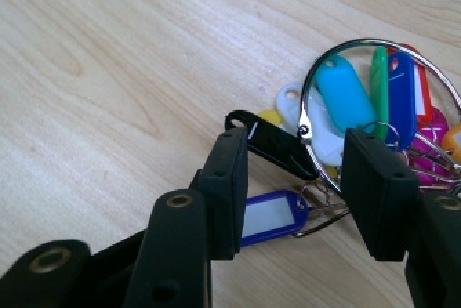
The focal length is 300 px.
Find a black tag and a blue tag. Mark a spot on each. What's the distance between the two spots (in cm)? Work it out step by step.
Black tag: at (273, 142), depth ≈ 13.2 cm
Blue tag: at (269, 216), depth ≈ 12.9 cm
Offset in the image plane ≈ 3.2 cm
Depth offset = 13.2 - 12.9 = 0.3 cm
Total distance = √(offset in the image plane² + depth offset²) = √(3.2² + 0.3²) = 3.2 cm
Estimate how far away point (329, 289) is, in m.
0.14
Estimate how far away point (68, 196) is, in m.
0.13
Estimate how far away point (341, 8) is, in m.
0.16
